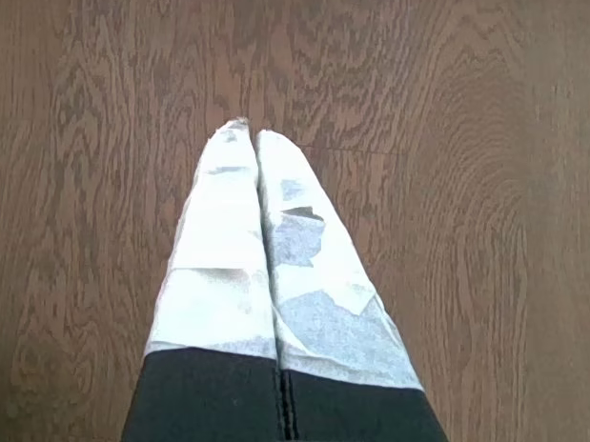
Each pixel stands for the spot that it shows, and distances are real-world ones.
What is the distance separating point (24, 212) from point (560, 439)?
58.6cm

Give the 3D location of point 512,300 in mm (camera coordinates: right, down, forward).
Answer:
(218, 80, 679)

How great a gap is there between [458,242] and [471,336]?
9.6 centimetres

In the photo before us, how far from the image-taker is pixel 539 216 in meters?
0.695

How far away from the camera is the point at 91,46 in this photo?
63.7cm

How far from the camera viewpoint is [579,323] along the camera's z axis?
0.689 metres

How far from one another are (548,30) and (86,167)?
531 mm

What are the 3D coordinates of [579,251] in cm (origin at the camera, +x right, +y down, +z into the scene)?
(29.2, 3.0, 69.9)

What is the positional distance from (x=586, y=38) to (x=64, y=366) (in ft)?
2.182

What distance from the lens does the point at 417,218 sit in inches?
26.41

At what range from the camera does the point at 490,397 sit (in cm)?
66.3

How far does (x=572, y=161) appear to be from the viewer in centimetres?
70.9

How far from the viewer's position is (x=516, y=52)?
713mm

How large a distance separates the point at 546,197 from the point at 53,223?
1.702 ft

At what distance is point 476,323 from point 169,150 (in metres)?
0.360

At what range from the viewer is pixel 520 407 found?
0.668m

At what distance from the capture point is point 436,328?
0.660 m

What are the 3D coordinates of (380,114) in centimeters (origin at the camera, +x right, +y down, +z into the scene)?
(9.0, -11.5, 67.9)
